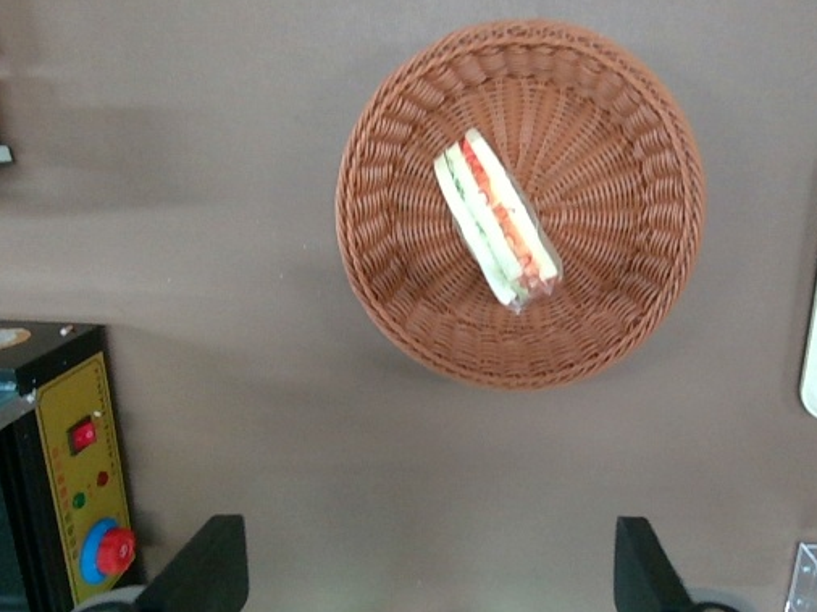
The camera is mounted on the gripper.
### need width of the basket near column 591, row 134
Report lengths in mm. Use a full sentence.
From the image, the width of the basket near column 591, row 134 is estimated at 288 mm.

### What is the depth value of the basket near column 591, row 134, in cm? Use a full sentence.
The estimated depth of the basket near column 591, row 134 from the camera is 51.6 cm.

